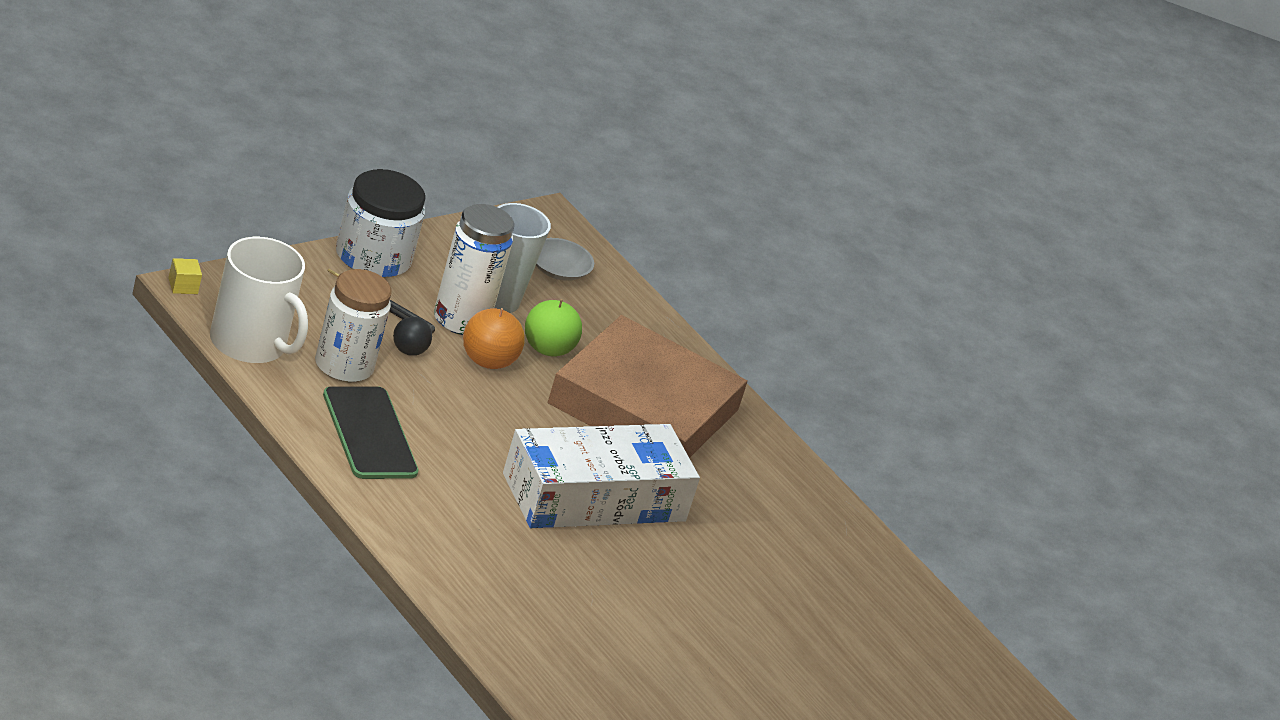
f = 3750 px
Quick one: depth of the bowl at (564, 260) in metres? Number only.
4.33

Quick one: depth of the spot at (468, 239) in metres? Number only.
4.10

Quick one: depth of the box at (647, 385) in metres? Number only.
4.10

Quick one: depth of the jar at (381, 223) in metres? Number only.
4.17

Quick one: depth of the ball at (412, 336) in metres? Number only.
4.09

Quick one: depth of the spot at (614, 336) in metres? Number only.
4.16

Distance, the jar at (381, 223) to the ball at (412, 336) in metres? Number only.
0.16

